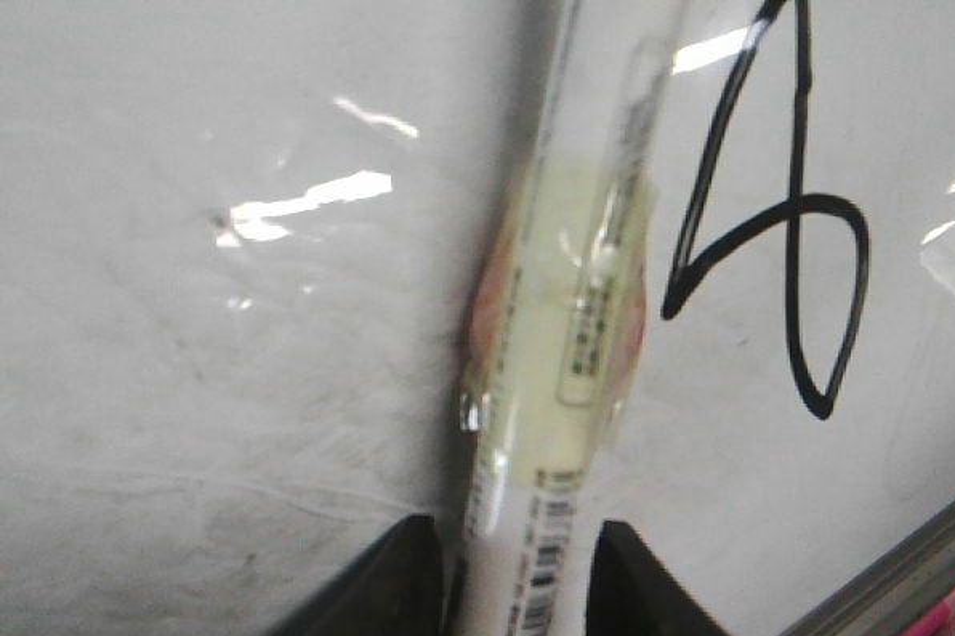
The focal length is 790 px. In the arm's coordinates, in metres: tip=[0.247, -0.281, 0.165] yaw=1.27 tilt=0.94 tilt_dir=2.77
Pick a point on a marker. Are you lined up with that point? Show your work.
Marker: at (560, 386)
Going straight down, the gripper lands at: (511, 577)
Offset right in the image ≈ 0.002 m
Offset up in the image ≈ 0.016 m
Image right, in the arm's axes = (cos(yaw), sin(yaw)) = (cos(1.27), sin(1.27)) = (0.296, 0.955)
Image up, in the arm's axes = (-sin(yaw), cos(yaw)) = (-0.955, 0.296)
Move = offset right · image right + offset up · image up = 0.002 · (0.296, 0.955) + 0.016 · (-0.955, 0.296) = (-0.015, 0.007) m
Goal = tip + move = (0.247, -0.281) + (-0.015, 0.007) = (0.232, -0.274) m
Distance to move = √((-0.015)² + 0.007²) = 0.017 m
Lined up (within 0.02 m)? 0.017 < 0.02, so yes
